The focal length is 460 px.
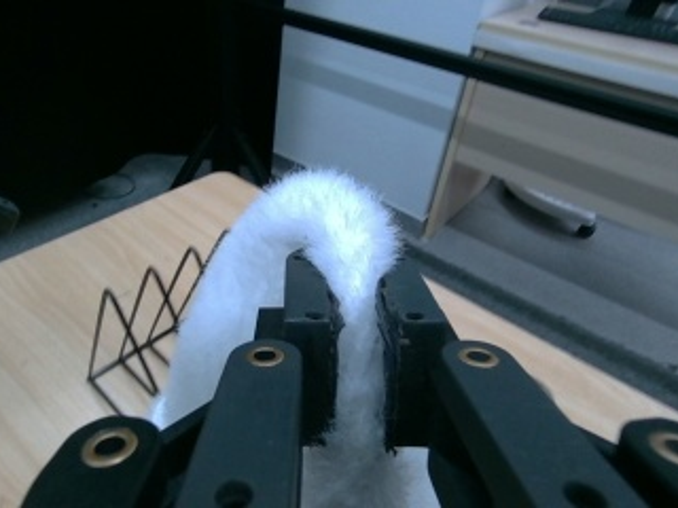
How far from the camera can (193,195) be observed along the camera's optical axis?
26.87 inches

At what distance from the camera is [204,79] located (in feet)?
5.88

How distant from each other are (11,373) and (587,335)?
56.84 inches

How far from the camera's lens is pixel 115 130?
1.59 metres

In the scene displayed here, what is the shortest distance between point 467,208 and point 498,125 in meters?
0.55

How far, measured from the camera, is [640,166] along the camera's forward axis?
1.23m

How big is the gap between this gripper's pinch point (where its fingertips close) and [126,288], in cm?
47.1

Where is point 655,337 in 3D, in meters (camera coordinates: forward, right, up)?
(1.434, 0.940, -0.250)

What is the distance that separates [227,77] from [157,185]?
0.63 m

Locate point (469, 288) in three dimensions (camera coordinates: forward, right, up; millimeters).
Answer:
(1512, 415, -112)

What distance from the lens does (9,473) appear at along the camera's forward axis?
0.34 m

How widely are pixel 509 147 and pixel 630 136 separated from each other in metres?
0.30

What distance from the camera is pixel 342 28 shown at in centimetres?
118.3

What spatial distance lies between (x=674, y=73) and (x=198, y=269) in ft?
3.75

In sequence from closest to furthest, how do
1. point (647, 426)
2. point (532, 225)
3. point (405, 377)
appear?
point (647, 426)
point (405, 377)
point (532, 225)

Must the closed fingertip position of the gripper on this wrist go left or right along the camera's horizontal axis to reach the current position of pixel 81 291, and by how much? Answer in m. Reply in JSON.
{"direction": "left", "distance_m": 0.294}

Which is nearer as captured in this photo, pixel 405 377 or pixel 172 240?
pixel 405 377

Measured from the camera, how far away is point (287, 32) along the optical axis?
162.5cm

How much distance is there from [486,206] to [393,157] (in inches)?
21.38

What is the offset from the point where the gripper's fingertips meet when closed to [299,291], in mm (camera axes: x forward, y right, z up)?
(-25, -8, -1)

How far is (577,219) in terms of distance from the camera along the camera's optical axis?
179.6 cm

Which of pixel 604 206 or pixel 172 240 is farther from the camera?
pixel 604 206

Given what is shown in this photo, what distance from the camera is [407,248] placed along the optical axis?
1.64m

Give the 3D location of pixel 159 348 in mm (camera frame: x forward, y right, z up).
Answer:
(454, -182, -96)

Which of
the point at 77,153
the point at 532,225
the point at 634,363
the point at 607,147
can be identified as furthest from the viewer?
the point at 532,225

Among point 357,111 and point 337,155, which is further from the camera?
point 337,155

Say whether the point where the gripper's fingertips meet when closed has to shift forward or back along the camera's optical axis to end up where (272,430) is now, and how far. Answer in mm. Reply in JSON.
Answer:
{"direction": "back", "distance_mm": 60}
